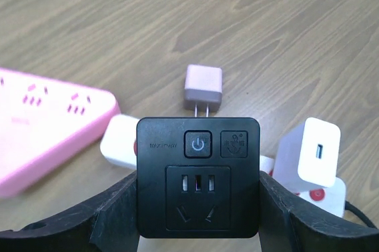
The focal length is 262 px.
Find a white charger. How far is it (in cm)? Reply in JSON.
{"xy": [319, 153], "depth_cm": 20.8}
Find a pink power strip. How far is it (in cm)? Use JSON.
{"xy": [42, 128], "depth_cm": 23.5}
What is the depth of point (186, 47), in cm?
32.1
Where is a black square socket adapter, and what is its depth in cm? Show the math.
Pixel: (197, 149)
Opposite edges: (137, 177), (259, 177)
Apparent size = 259 − 137 = 122 px
Real size ≈ 5.8 cm
Distance = focal length × real size / apparent size = 262 × 5.8 / 122 = 12.5 cm
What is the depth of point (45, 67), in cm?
29.1
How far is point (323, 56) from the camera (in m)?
0.344
